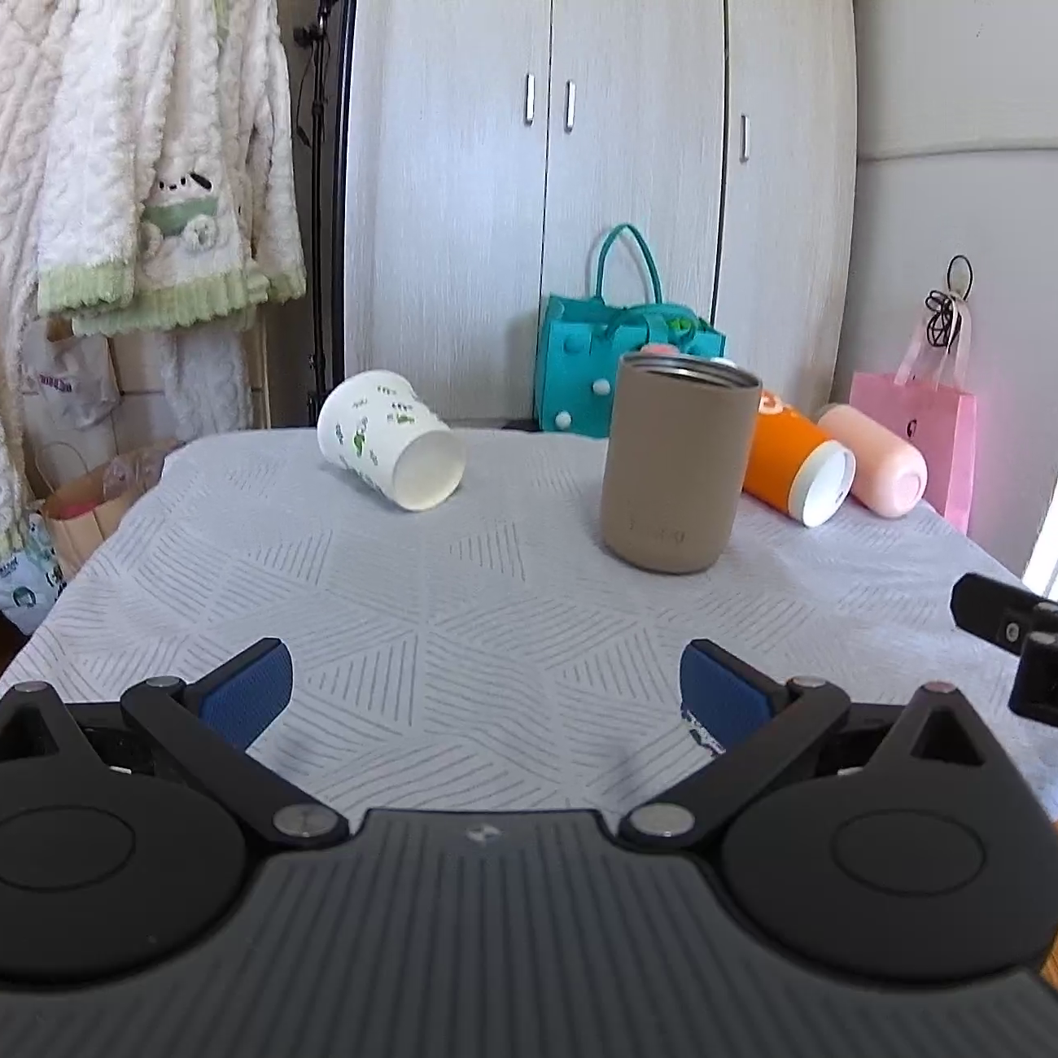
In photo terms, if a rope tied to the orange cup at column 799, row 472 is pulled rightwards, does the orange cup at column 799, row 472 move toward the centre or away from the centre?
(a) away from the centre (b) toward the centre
a
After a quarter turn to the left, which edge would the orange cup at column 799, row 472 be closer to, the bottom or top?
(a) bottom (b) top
b
